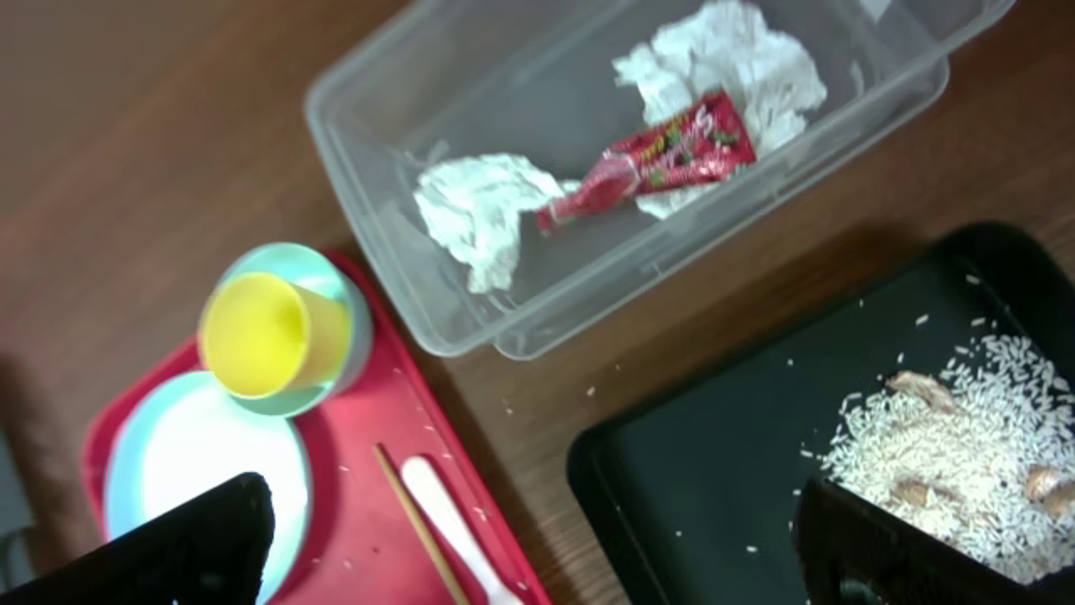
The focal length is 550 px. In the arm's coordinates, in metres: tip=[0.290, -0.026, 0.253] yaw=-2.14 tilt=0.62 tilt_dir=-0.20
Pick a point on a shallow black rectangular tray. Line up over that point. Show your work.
Shallow black rectangular tray: pixel (689, 469)
Spot straight below the gripper: (636, 415)
Gap right in the picture ≈ 0.031 m
Gap up in the picture ≈ -0.031 m
Picture right, in the arm's axes = (cos(yaw), sin(yaw)) = (cos(-2.14), sin(-2.14)) = (-0.539, -0.842)
Picture up, in the arm's axes = (-sin(yaw), cos(yaw)) = (0.842, -0.539)
Move = gap right * picture right + gap up * picture up = 0.031 * (-0.539, -0.842) + (-0.031) * (0.842, -0.539) = (-0.043, -0.009) m
Target = tip + move = (0.290, -0.026) + (-0.043, -0.009) = (0.247, -0.035) m
Length of the move = sqrt((-0.043)^2 + (-0.009)^2) = 0.044 m
Lined up before moving (within 0.02 m)? 0.044 >= 0.02, so no
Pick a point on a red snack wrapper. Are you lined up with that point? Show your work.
Red snack wrapper: pixel (692, 150)
Spot straight below the gripper: (636, 415)
Gap right in the picture ≈ 0.038 m
Gap up in the picture ≈ 0.157 m
Picture right, in the arm's axes = (cos(yaw), sin(yaw)) = (cos(-2.14), sin(-2.14)) = (-0.539, -0.842)
Picture up, in the arm's axes = (-sin(yaw), cos(yaw)) = (0.842, -0.539)
Move = gap right * picture right + gap up * picture up = 0.038 * (-0.539, -0.842) + 0.157 * (0.842, -0.539) = (0.112, -0.117) m
Target = tip + move = (0.290, -0.026) + (0.112, -0.117) = (0.402, -0.143) m
Length of the move = sqrt(0.112^2 + (-0.117)^2) = 0.162 m
Lined up (within 0.02 m)? 0.162 >= 0.02, so no
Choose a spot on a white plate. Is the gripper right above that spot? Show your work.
White plate: pixel (192, 442)
Spot straight below the gripper: (636, 415)
Gap right in the picture ≈ -0.346 m
Gap up in the picture ≈ -0.031 m
Picture right, in the arm's axes = (cos(yaw), sin(yaw)) = (cos(-2.14), sin(-2.14)) = (-0.539, -0.842)
Picture up, in the arm's axes = (-sin(yaw), cos(yaw)) = (0.842, -0.539)
Move = gap right * picture right + gap up * picture up = -0.346 * (-0.539, -0.842) + (-0.031) * (0.842, -0.539) = (0.160, 0.308) m
Target = tip + move = (0.290, -0.026) + (0.160, 0.308) = (0.450, 0.282) m
Length of the move = sqrt(0.160^2 + 0.308^2) = 0.347 m
Lined up (within 0.02 m)? 0.347 >= 0.02, so no
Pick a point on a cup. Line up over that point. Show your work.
Cup: pixel (274, 330)
Spot straight below the gripper: (636, 415)
Gap right in the picture ≈ -0.232 m
Gap up in the picture ≈ 0.052 m
Picture right, in the arm's axes = (cos(yaw), sin(yaw)) = (cos(-2.14), sin(-2.14)) = (-0.539, -0.842)
Picture up, in the arm's axes = (-sin(yaw), cos(yaw)) = (0.842, -0.539)
Move = gap right * picture right + gap up * picture up = -0.232 * (-0.539, -0.842) + 0.052 * (0.842, -0.539) = (0.169, 0.167) m
Target = tip + move = (0.290, -0.026) + (0.169, 0.167) = (0.459, 0.141) m
Length of the move = sqrt(0.169^2 + 0.167^2) = 0.238 m
Lined up before moving (within 0.02 m)? 0.238 >= 0.02, so no
